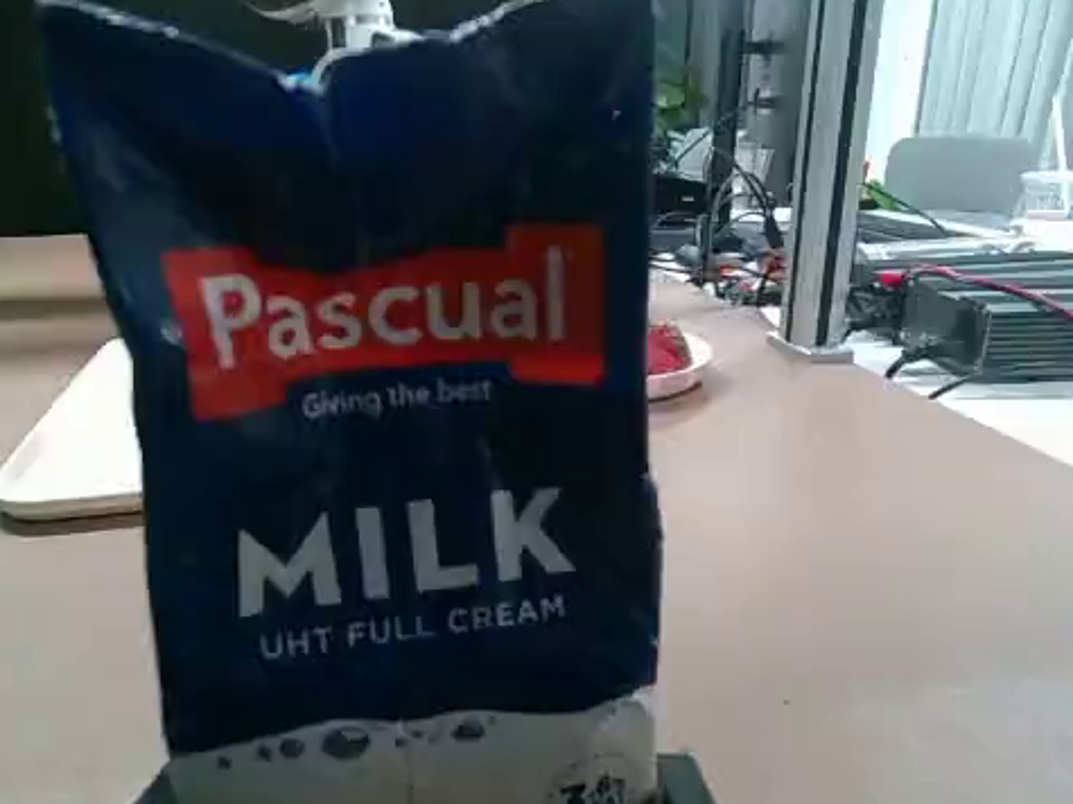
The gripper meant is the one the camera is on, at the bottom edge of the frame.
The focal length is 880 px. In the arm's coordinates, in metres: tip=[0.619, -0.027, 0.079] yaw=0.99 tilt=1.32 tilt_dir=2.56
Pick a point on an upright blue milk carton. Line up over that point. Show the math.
Upright blue milk carton: at (409, 486)
Going straight down, the gripper lands: below the picture
Error right in the picture ≈ 0.000 m
Error up in the picture ≈ -0.027 m (measured in the arm's xy plane; from this camera angle, the point appears above the landing spot)
Picture right, in the arm's axes = (cos(yaw), sin(yaw)) = (cos(0.99), sin(0.99)) = (0.549, 0.836)
Picture up, in the arm's axes = (-sin(yaw), cos(yaw)) = (-0.836, 0.549)
Move = error right × picture right + error up × picture up = 0.000 × (0.549, 0.836) + (-0.027) × (-0.836, 0.549) = (0.023, -0.015) m
Goal = tip + move = (0.619, -0.027) + (0.023, -0.015) = (0.642, -0.042) m
Distance to move = √(0.023² + (-0.015)²) = 0.027 m
Lined up before the move (within 0.02 m)? 0.027 ≥ 0.02, so no
